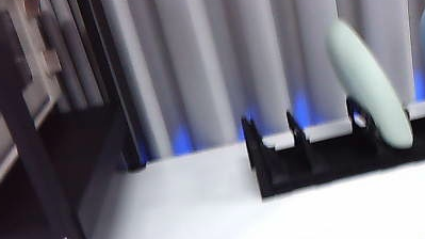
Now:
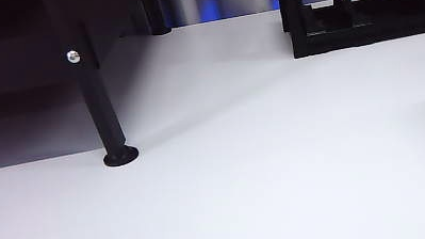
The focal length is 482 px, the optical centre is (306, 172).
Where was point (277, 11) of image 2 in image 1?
[244, 145]
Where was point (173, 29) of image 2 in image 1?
[147, 164]
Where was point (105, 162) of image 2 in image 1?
out of view
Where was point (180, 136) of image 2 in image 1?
out of view
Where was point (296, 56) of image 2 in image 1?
[263, 195]
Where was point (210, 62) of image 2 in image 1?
[184, 204]
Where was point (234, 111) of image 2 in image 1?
out of view
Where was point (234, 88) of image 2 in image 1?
[208, 235]
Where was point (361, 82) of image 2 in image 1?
[322, 229]
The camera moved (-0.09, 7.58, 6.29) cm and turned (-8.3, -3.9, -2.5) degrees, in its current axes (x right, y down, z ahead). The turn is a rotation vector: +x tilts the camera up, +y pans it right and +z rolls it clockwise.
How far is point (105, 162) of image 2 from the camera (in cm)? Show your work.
Same point in image 1: out of view, so can't triangulate
Depth: about 41.5 cm
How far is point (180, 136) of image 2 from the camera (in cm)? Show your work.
Same point in image 1: out of view, so can't triangulate
Depth: about 44.1 cm
